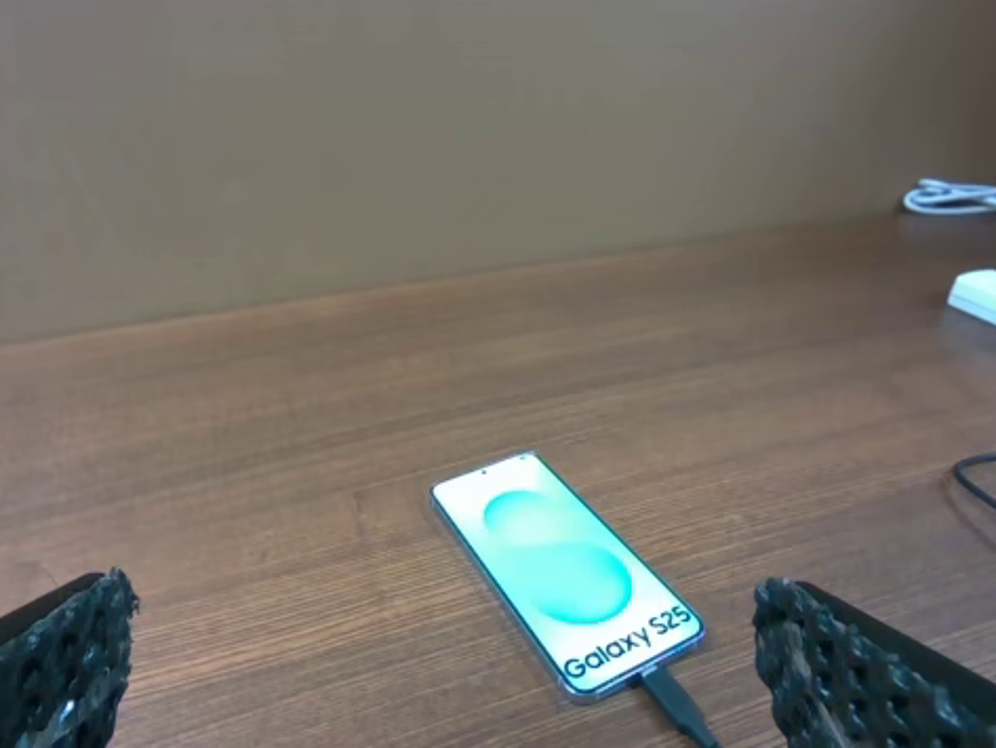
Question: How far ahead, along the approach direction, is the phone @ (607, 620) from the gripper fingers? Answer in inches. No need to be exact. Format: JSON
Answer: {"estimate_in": 6}

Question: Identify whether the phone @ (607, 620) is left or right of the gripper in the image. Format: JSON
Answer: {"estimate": "right"}

